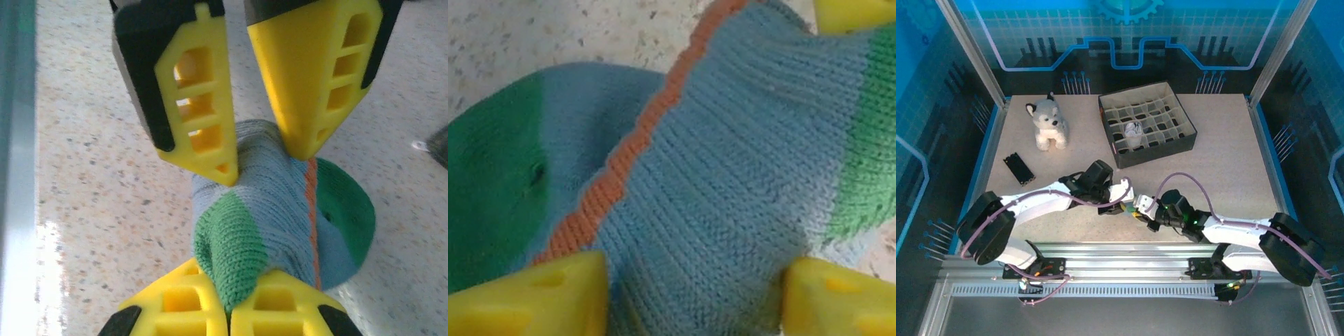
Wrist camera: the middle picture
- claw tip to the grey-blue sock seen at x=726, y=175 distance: 0.023 m.
